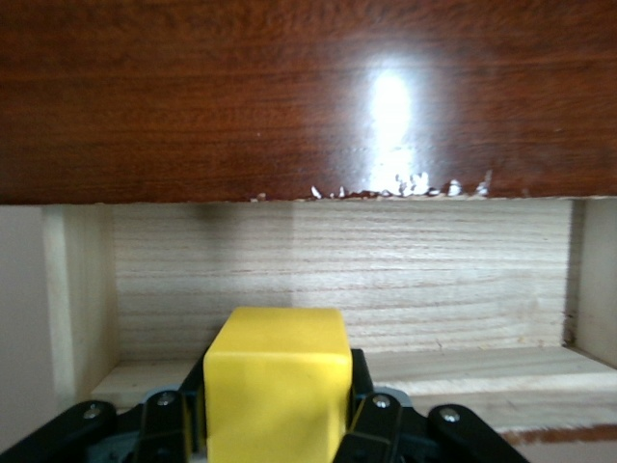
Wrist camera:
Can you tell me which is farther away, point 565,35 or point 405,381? Point 405,381.
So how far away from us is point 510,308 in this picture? 251mm or so.
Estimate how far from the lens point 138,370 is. Roughly 223mm from the viewpoint.
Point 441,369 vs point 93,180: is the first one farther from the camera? yep
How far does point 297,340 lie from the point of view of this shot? I'd say 137mm.
